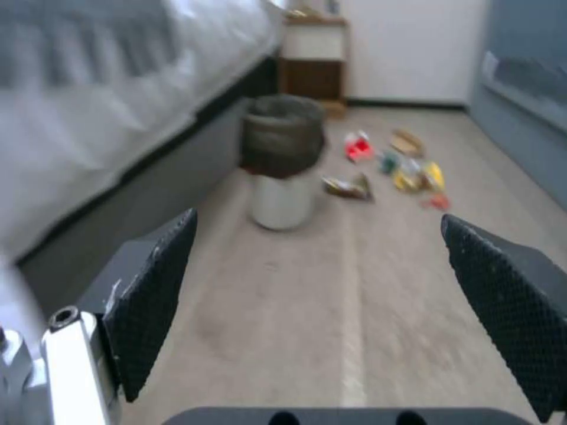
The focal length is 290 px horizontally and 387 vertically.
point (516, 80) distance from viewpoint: 1.233 m
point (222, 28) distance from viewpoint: 0.964 m
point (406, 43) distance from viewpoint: 1.818 m
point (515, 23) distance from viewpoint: 1.557 m
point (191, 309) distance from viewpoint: 0.619 m
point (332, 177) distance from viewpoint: 1.149 m
